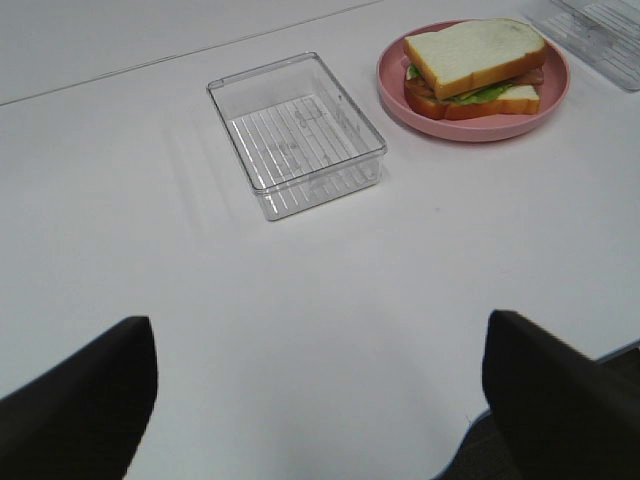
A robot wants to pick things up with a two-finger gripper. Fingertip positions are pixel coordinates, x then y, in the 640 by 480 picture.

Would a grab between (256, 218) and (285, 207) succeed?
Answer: No

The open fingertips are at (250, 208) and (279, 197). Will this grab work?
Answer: No

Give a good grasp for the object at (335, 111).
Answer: [[317, 111], [356, 98]]

